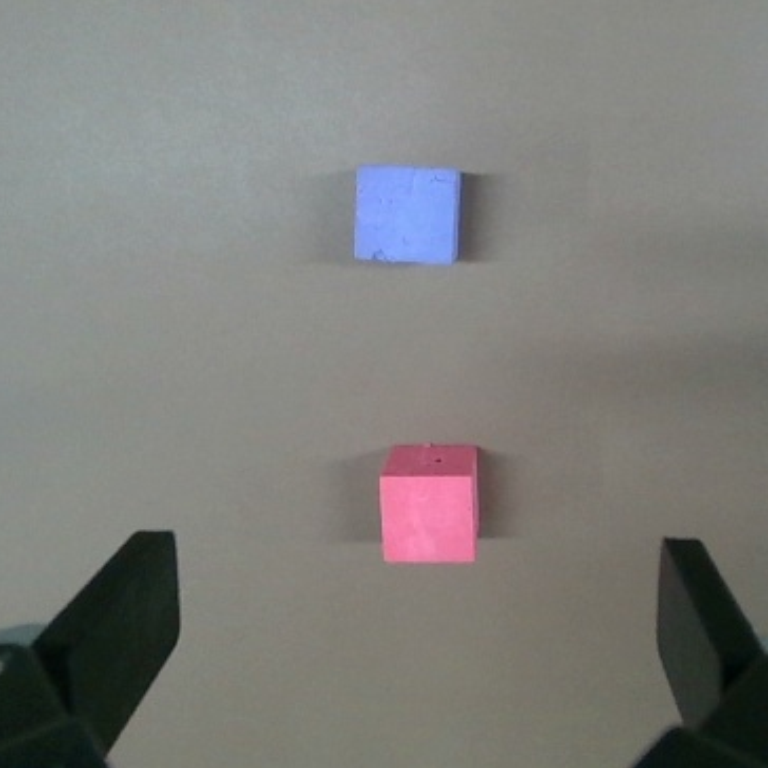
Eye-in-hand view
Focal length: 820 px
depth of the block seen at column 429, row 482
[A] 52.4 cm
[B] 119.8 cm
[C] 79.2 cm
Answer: [A] 52.4 cm
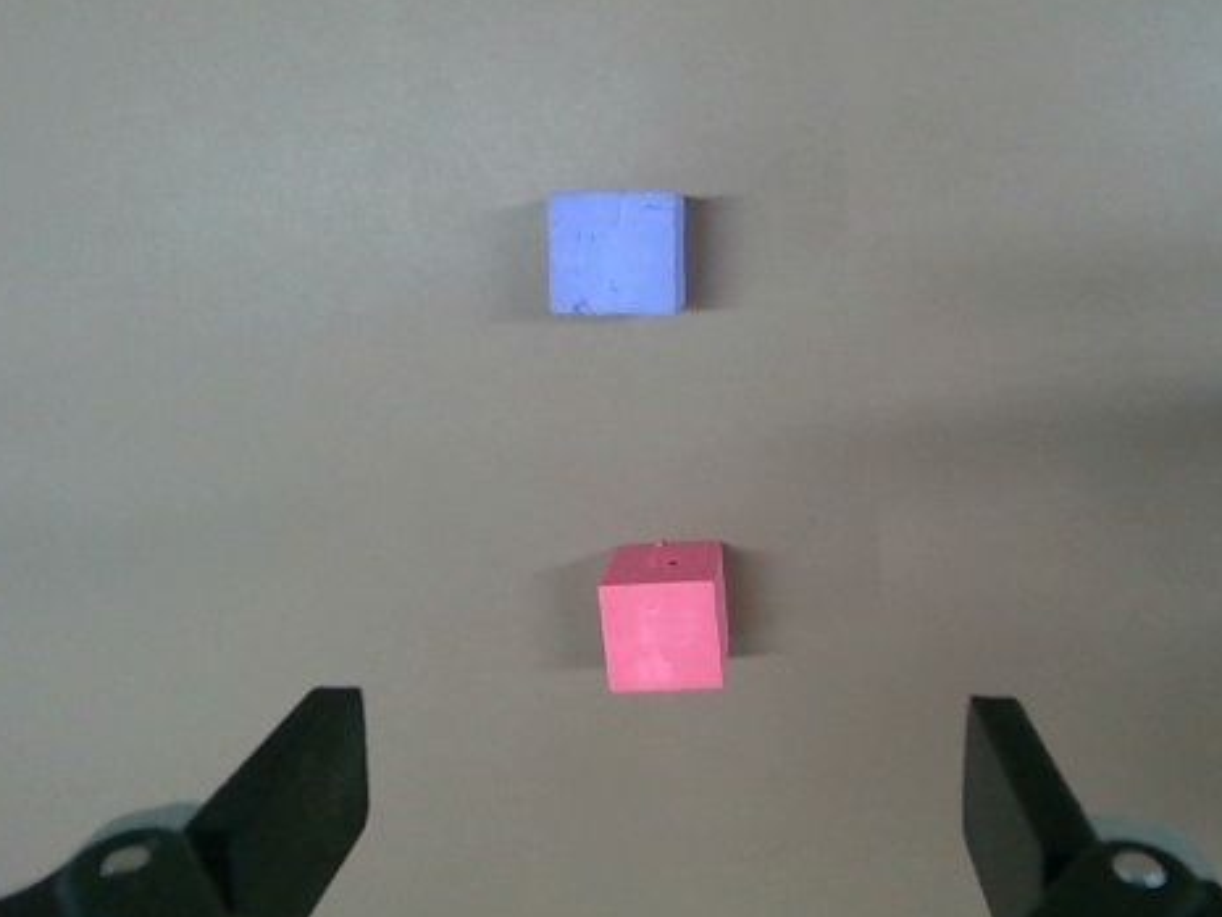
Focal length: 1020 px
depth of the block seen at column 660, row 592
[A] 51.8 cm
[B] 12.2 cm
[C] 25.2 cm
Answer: [A] 51.8 cm
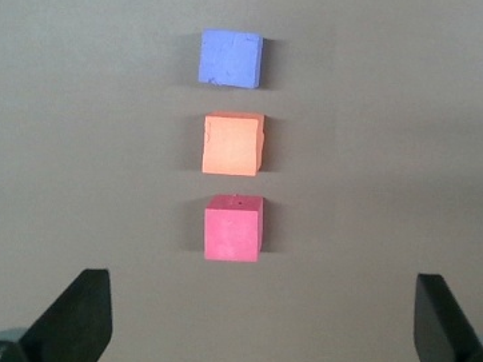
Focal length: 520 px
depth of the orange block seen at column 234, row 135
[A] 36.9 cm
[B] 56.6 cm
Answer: [B] 56.6 cm
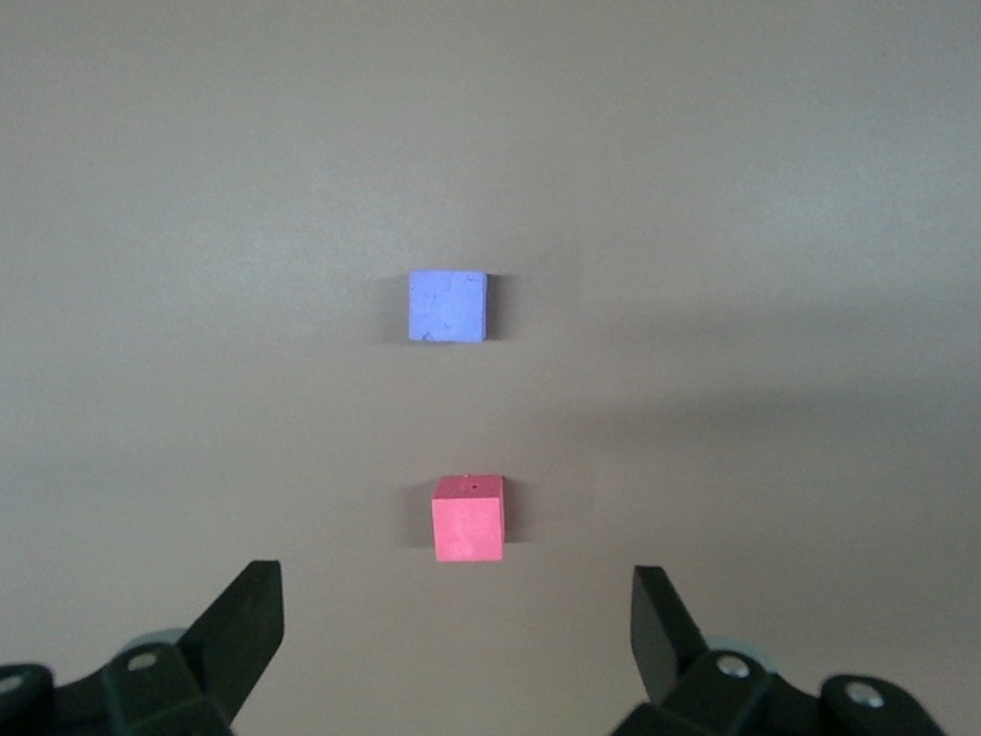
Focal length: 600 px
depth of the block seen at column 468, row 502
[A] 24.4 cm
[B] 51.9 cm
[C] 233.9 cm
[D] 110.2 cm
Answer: [B] 51.9 cm
